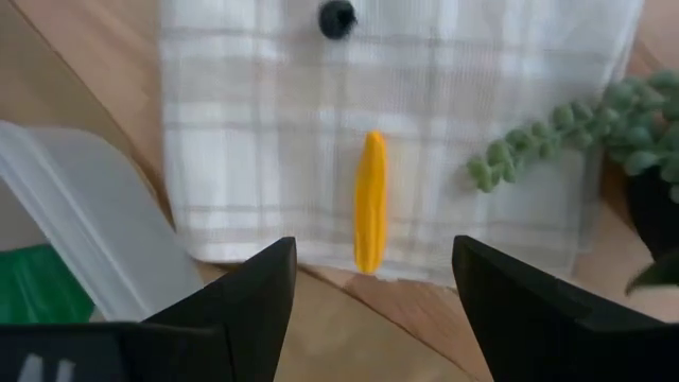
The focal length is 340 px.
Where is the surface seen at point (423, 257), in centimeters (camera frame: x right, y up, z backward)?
(3.8, -3.2, -17.1)

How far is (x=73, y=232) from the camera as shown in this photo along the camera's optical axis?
0.116 metres

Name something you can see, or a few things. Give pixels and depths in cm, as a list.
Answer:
- slim yellow-orange toy vegetable [369, 202]: 15.0 cm
- white checked cloth [479, 96]: 14.8 cm

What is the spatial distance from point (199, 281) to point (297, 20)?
0.148m

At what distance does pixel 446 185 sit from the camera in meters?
0.157

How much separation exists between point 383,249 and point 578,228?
0.308ft

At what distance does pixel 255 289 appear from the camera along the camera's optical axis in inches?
2.78

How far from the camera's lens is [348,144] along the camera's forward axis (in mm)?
154

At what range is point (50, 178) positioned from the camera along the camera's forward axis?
0.113 metres

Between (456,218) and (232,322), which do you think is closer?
(232,322)

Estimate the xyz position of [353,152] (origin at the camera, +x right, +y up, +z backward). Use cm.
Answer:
(0.3, 1.8, -15.4)

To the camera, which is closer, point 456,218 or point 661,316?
point 456,218

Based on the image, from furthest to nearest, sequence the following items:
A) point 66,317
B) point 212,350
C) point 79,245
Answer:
point 66,317 > point 79,245 > point 212,350

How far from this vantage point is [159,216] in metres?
0.185

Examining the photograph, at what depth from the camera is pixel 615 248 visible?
190 millimetres

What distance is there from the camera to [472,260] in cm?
9.0
